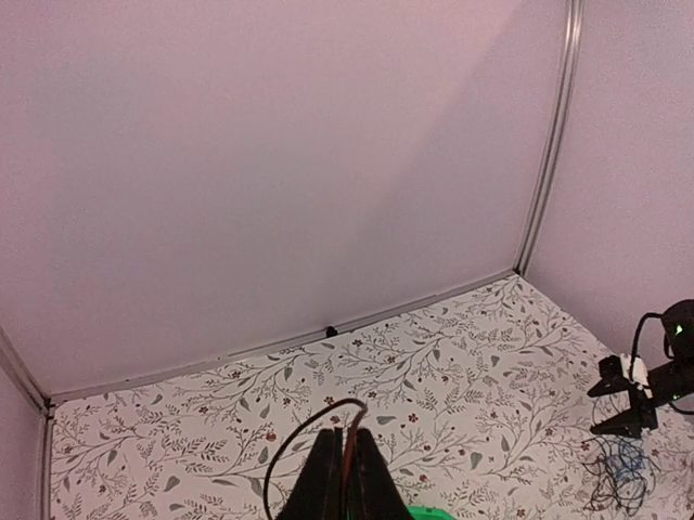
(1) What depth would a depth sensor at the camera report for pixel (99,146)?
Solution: Approx. 40.3 centimetres
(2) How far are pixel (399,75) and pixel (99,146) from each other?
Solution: Approx. 45.7 centimetres
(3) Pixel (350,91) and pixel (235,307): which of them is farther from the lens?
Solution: Pixel (235,307)
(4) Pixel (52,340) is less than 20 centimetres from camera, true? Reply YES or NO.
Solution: NO
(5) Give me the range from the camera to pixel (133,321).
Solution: Approx. 55.0 centimetres
